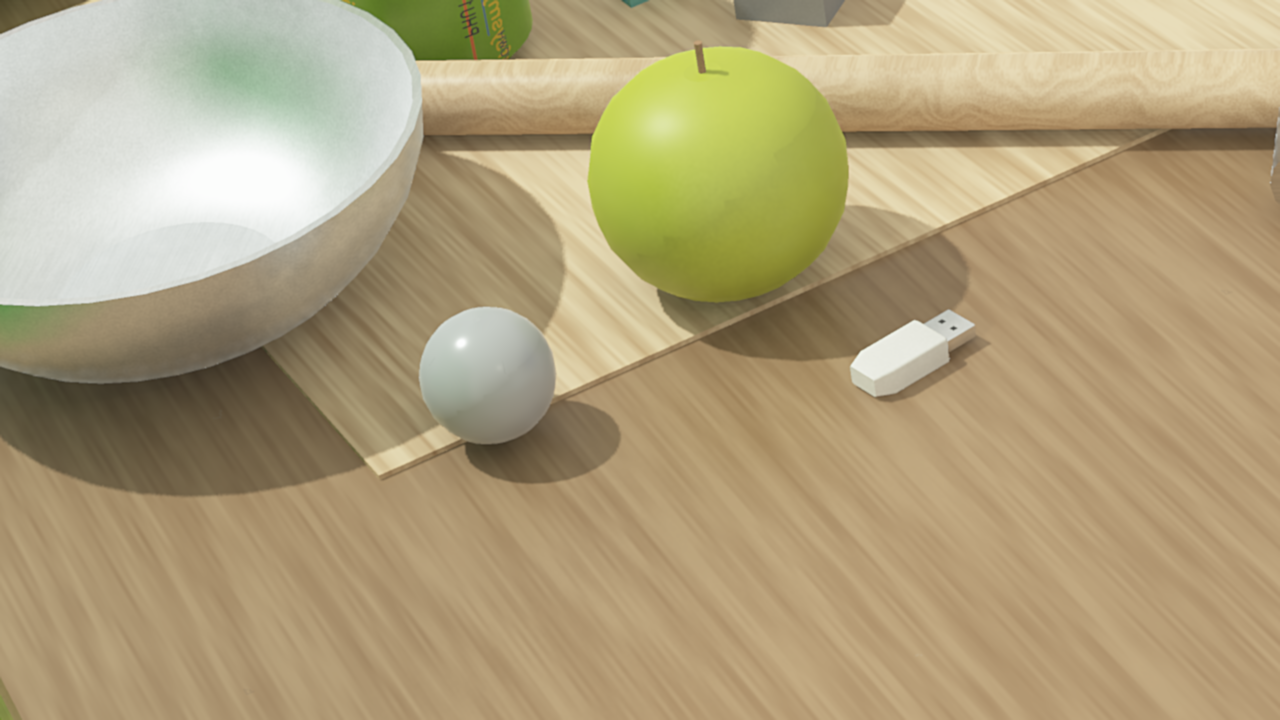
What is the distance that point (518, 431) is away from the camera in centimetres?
104.2

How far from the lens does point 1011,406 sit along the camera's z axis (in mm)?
1037

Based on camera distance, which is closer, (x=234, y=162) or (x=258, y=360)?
(x=258, y=360)

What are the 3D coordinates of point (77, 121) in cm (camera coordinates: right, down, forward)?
(-18.8, -8.0, 118.8)

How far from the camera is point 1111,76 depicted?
3.702 feet

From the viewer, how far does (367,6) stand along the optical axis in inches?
47.41

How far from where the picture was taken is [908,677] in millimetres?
947

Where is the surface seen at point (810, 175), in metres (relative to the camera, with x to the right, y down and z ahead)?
(0.051, -0.055, 1.060)

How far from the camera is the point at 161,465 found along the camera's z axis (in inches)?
42.30

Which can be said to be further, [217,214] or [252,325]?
[217,214]

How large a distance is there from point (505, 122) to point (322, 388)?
0.449 feet

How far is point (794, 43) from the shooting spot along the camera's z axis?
1219 mm

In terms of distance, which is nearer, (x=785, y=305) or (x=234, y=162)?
(x=785, y=305)

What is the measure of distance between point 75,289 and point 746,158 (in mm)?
239

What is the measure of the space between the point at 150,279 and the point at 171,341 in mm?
100

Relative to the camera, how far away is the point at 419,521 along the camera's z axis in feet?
3.390

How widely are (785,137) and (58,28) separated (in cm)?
27.1
